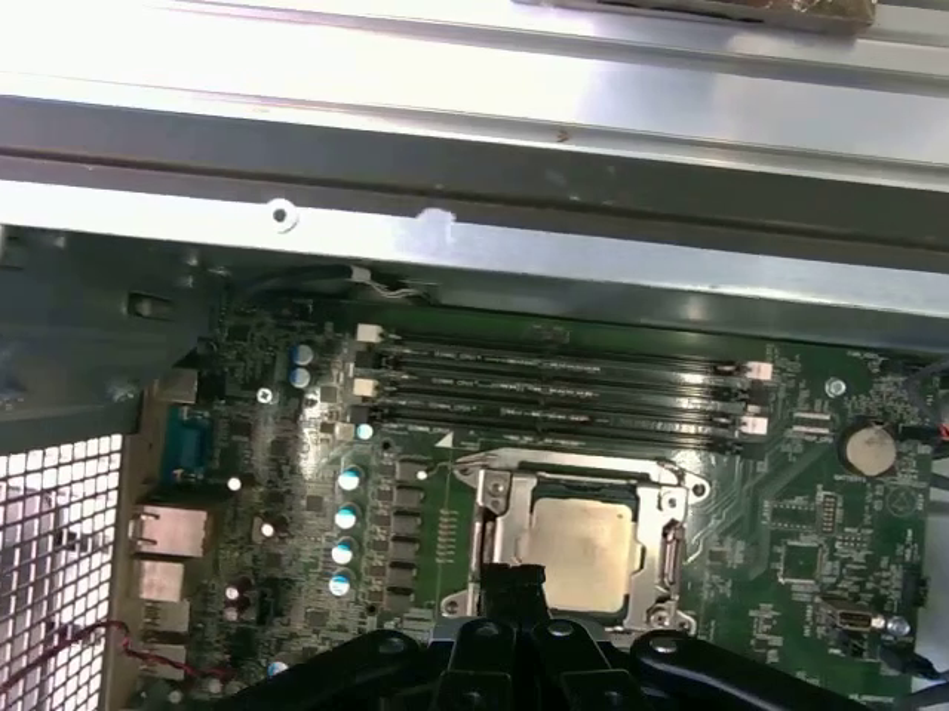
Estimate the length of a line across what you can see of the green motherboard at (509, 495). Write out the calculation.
Actual size ~ 30.3 cm
Endpoints: (165, 486), (925, 508)
Size in pixels = sqrt((925 - 165)**2 + (508 - 486)**2) = 760 px
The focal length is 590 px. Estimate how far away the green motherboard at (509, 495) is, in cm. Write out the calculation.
Depth = focal length * actual size / size in pixels = 590 * 30.3 / 760 = 23.5 cm
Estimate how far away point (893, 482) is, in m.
0.237
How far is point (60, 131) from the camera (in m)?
0.084
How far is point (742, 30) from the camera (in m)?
0.262
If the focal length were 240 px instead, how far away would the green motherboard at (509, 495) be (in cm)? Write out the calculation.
Depth = focal length * actual size / size in pixels = 240 * 30.3 / 760 = 9.6 cm
